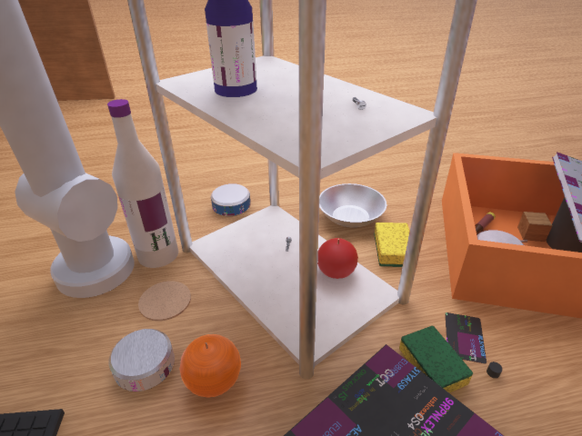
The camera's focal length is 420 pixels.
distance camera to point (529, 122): 1.270 meters
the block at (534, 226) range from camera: 0.797 meters
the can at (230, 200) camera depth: 0.887 meters
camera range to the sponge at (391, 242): 0.774 meters
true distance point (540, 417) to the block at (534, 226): 0.381 meters
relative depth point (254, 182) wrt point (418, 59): -0.795 meters
